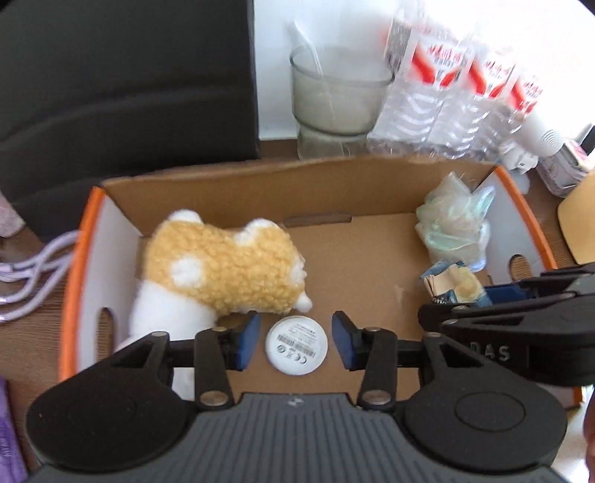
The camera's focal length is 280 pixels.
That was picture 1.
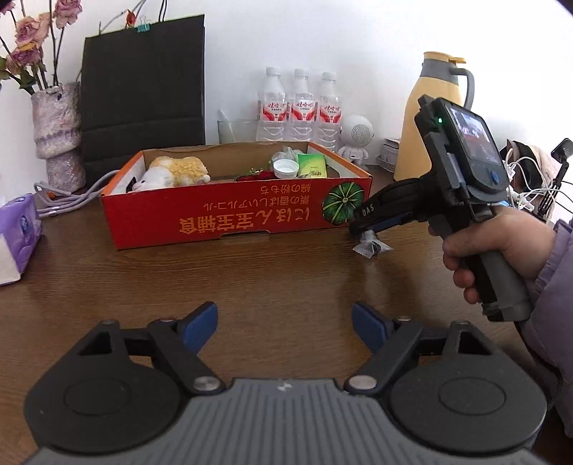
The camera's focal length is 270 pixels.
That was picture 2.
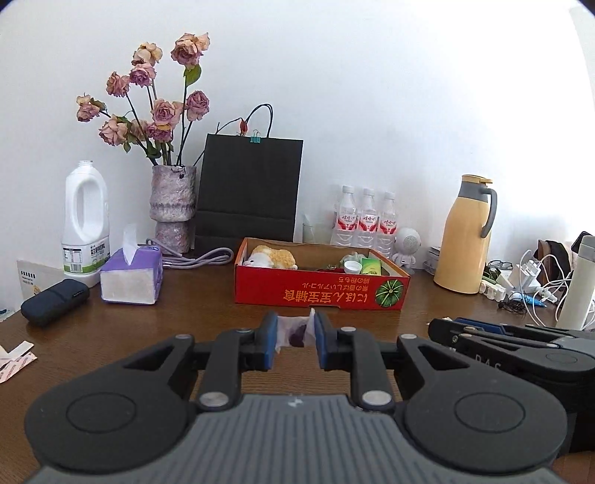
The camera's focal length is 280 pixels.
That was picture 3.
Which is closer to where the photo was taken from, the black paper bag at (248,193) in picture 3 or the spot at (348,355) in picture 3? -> I'd say the spot at (348,355) in picture 3.
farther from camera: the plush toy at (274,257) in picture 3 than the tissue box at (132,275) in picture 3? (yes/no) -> yes
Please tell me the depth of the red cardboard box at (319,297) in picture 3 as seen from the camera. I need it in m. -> Approximately 0.487 m.
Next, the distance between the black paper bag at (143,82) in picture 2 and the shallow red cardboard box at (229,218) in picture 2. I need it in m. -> Somewhere around 0.329 m.
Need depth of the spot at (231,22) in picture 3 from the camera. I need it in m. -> Close to 0.640 m.
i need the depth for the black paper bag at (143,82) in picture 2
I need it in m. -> Roughly 0.368 m from the viewpoint.
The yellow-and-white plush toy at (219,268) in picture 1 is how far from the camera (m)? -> Roughly 0.153 m.
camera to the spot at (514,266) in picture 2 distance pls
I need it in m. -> Roughly 0.144 m from the viewpoint.
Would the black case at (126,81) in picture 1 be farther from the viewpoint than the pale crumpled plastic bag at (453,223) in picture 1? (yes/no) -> no
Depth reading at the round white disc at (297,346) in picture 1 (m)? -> About 0.172 m from the camera.
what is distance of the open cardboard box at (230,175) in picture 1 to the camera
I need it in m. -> I'd say 0.170 m.
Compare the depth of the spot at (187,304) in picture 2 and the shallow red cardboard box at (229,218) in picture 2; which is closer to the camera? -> The spot at (187,304) in picture 2 is closest.
